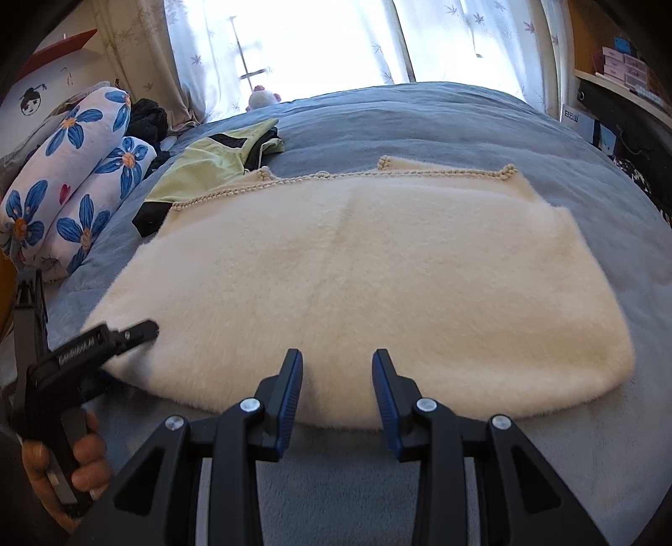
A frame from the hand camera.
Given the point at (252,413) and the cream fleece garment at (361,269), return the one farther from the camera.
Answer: cream fleece garment at (361,269)
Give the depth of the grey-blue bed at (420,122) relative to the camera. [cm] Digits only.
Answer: 44.8
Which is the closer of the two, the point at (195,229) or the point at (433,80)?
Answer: point at (195,229)
